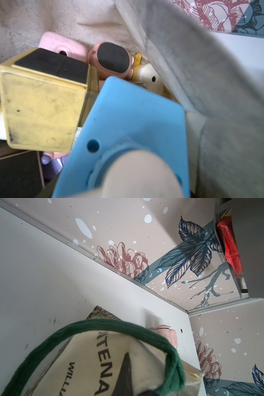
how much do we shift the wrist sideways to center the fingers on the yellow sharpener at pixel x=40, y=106 Left: 5.1 centimeters
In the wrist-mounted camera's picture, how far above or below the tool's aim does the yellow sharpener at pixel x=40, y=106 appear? Up: 5.0 centimeters
